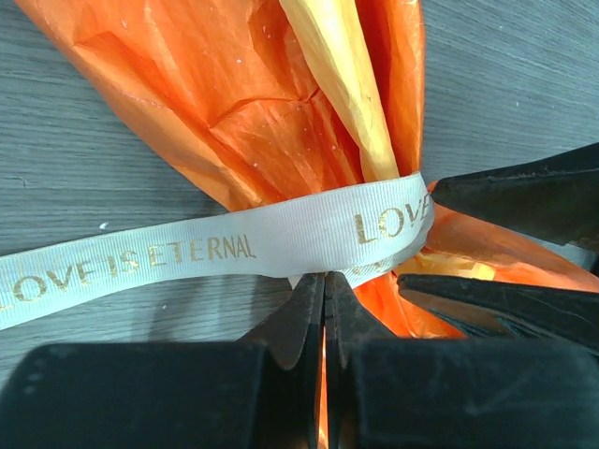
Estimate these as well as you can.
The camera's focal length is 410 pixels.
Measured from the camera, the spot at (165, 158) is 15.2 centimetres away.
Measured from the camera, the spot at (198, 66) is 14.0 centimetres away.
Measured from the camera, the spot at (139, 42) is 13.2 centimetres away.
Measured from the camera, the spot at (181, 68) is 13.7 centimetres away.
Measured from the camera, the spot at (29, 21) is 13.6 centimetres away.
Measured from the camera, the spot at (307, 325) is 8.9 centimetres away.
